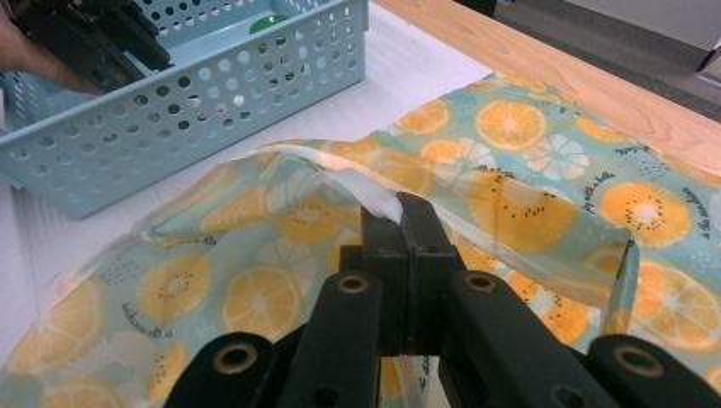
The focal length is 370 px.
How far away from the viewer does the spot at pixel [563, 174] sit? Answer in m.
Roughly 0.252 meters.
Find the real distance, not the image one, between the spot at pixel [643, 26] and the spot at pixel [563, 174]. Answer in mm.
Estimated: 1518 millimeters.
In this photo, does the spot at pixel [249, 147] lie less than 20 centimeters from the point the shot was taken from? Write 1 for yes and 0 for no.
0
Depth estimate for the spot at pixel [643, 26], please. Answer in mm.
1321 millimeters, roughly.
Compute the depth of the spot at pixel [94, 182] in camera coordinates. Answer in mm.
Estimated at 256 millimeters.
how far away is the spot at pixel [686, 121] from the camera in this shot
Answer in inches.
Estimated at 11.9 inches.
